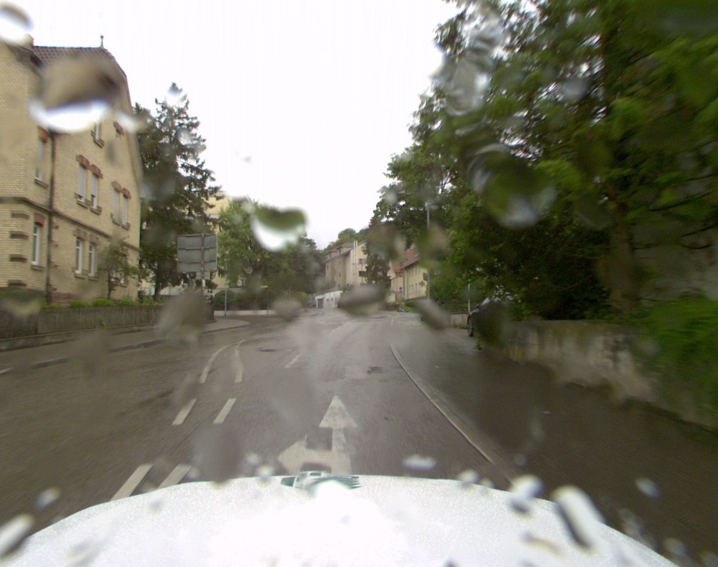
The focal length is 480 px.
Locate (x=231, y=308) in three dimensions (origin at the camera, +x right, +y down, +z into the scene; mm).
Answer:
(-11994, 2338, 43680)

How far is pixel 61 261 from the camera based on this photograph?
17737mm

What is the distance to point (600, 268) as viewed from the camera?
9376 millimetres

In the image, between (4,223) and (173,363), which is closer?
(173,363)

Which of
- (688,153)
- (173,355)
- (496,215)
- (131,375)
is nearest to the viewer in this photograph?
(688,153)

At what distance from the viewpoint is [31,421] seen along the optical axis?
5741 millimetres

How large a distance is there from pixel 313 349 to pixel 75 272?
1157cm

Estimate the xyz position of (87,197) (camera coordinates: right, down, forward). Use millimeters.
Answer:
(-11793, -3679, 19876)

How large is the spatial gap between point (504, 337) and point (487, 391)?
14.5ft

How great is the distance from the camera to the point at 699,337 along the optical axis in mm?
5330

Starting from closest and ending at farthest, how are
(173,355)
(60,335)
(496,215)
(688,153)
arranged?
(688,153) < (496,215) < (173,355) < (60,335)

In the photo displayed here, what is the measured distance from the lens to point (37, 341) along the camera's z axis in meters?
13.5

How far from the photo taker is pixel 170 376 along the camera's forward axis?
9203 mm

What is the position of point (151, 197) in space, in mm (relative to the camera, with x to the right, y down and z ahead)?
(-13714, -5588, 30653)

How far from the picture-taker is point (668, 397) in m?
6.01

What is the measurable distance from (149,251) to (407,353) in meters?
22.4

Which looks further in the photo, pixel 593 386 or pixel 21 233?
pixel 21 233

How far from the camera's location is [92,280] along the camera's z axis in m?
20.3

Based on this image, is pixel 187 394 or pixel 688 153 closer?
pixel 688 153

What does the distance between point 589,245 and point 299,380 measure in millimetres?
5679

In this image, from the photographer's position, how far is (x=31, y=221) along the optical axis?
51.8 ft

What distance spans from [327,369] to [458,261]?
4506 mm

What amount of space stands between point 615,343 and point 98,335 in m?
16.3
